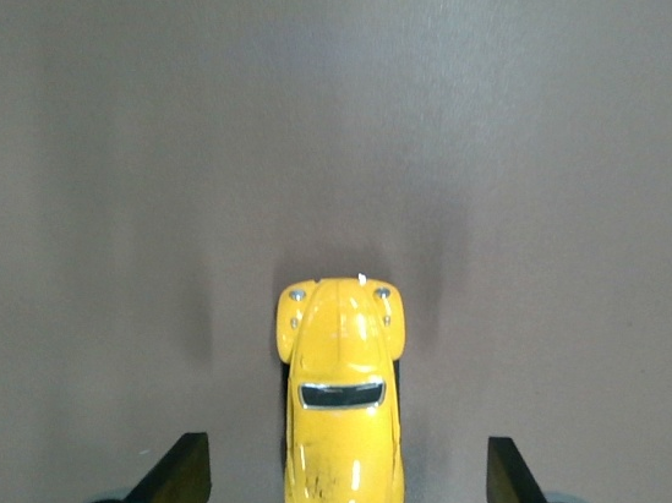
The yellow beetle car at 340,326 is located 4.3 cm from the end effector's fingertips.
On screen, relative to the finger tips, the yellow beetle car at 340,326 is higher.
